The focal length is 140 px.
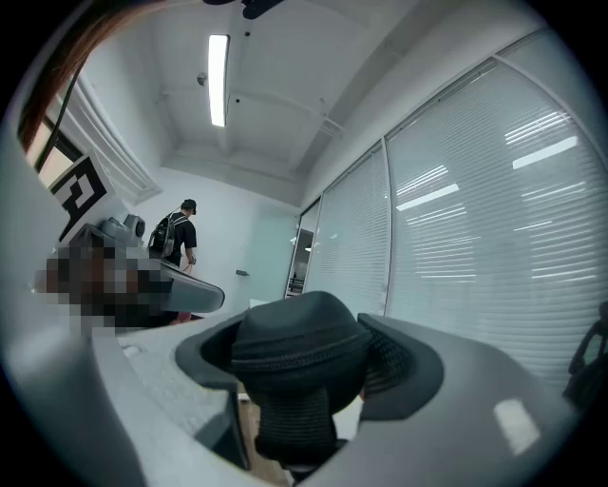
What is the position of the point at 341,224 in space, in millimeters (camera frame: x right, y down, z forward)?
(347, -175, 1359)

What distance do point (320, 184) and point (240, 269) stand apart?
1.95 m

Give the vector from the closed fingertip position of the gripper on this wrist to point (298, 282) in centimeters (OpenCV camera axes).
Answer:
(-12.4, 69.3, 250.0)

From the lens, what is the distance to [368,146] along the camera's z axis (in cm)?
116.6

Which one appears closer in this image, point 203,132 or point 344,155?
point 344,155

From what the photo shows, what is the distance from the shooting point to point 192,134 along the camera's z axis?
2.15m

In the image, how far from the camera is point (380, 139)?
102.9 cm

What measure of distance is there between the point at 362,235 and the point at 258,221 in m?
2.05

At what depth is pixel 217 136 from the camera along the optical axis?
230.2 cm

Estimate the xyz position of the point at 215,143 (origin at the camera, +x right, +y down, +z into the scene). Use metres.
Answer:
(-1.987, -2.169, 2.459)

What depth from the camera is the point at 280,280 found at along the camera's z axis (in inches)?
99.63

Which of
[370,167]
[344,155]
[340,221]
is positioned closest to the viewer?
[370,167]

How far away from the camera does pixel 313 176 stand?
8.507 ft

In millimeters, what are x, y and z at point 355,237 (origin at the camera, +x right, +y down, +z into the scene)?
(397, -37, 1100)

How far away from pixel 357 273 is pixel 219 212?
2.52m

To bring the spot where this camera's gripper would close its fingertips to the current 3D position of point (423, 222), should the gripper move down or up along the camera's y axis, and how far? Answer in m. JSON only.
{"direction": "up", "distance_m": 0.154}

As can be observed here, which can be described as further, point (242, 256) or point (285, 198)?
point (285, 198)

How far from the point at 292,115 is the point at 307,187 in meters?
1.37

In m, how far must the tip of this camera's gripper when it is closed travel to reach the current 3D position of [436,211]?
0.80

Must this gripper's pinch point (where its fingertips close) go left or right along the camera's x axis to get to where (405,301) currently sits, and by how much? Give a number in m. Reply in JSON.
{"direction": "right", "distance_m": 0.489}

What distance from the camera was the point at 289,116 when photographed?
191.9cm

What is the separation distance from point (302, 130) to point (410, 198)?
2151 millimetres

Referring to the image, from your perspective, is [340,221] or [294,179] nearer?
[340,221]

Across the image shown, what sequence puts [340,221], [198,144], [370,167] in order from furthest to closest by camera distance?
[198,144] > [340,221] > [370,167]

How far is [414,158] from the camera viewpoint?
27.64 inches

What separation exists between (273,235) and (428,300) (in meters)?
2.45

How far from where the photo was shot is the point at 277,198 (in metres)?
2.80
